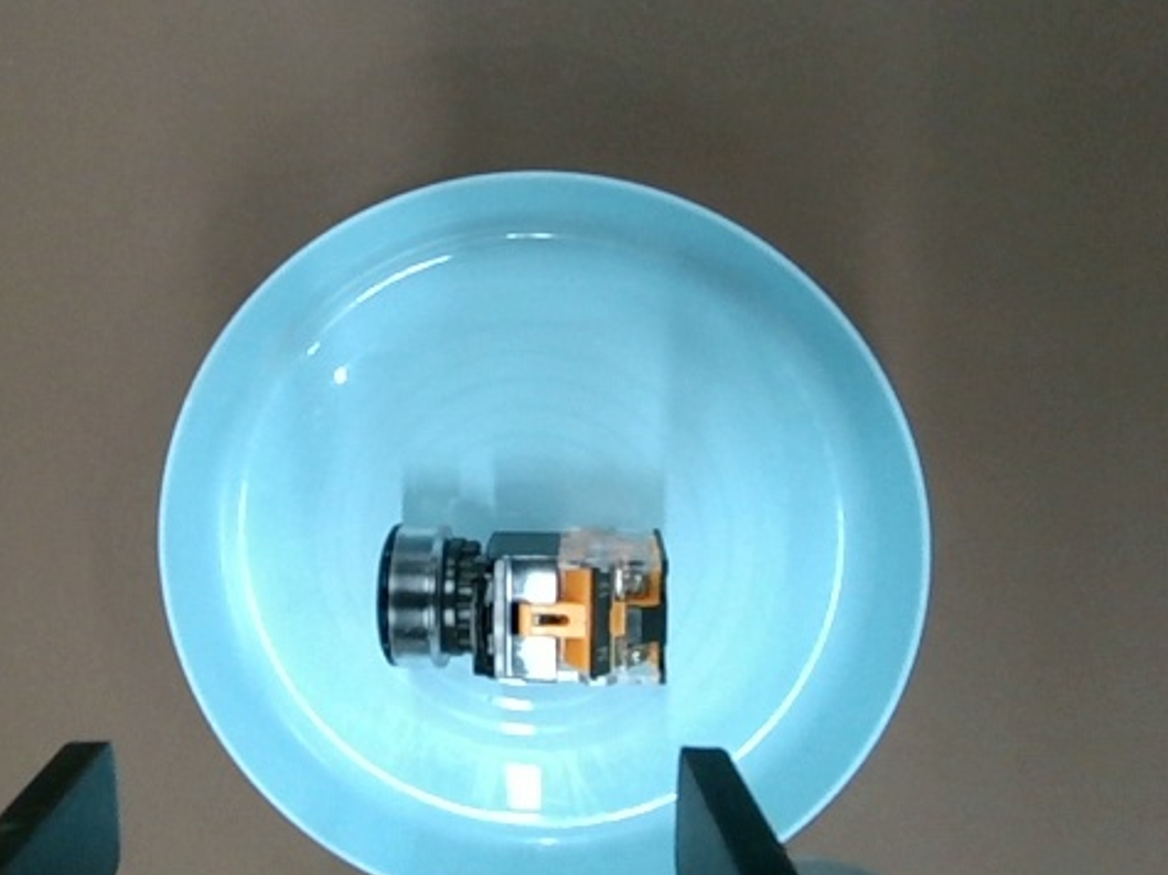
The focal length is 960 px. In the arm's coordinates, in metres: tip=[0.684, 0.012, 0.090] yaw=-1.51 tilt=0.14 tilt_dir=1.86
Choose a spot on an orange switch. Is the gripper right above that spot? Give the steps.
Orange switch: at (522, 608)
Going straight down, the gripper lands at: (447, 675)
Offset right in the picture ≈ 0.018 m
Offset up in the picture ≈ 0.019 m
Picture right, in the arm's axes = (cos(yaw), sin(yaw)) = (cos(-1.51), sin(-1.51)) = (0.061, -0.998)
Picture up, in the arm's axes = (-sin(yaw), cos(yaw)) = (0.998, 0.061)
Move = offset right × picture right + offset up × picture up = 0.018 × (0.061, -0.998) + 0.019 × (0.998, 0.061) = (0.020, -0.017) m
New position = tip + move = (0.684, 0.012) + (0.020, -0.017) = (0.704, -0.005) m
Length of the move = √(0.020² + (-0.017)²) = 0.026 m
Lined up (within 0.02 m)? 0.026 ≥ 0.02, so no
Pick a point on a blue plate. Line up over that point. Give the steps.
Blue plate: at (276, 382)
Going straight down, the gripper lands at: (447, 675)
Offset right in the picture ≈ -0.045 m
Offset up in the picture ≈ 0.068 m
Picture right, in the arm's axes = (cos(yaw), sin(yaw)) = (cos(-1.51), sin(-1.51)) = (0.061, -0.998)
Picture up, in the arm's axes = (-sin(yaw), cos(yaw)) = (0.998, 0.061)
Move = offset right × picture right + offset up × picture up = -0.045 × (0.061, -0.998) + 0.068 × (0.998, 0.061) = (0.065, 0.049) m
New position = tip + move = (0.684, 0.012) + (0.065, 0.049) = (0.749, 0.061) m
Length of the move = √(0.065² + 0.049²) = 0.081 m
Lined up before the move (within 0.02 m)? 0.081 ≥ 0.02, so no
